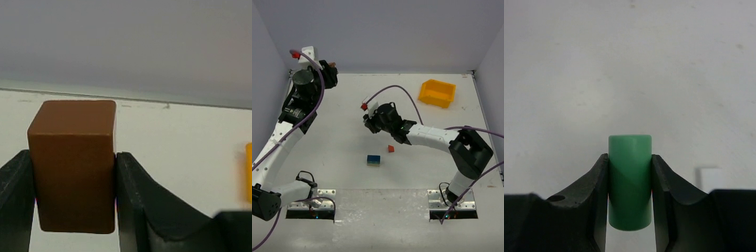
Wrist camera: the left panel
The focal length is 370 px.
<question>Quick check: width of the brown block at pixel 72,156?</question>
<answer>I'd say 2.9 centimeters.</answer>
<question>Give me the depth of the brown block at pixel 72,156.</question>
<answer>Its depth is about 12.7 centimeters.</answer>
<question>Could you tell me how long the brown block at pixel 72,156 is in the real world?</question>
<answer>I make the brown block at pixel 72,156 about 5.1 centimeters.</answer>
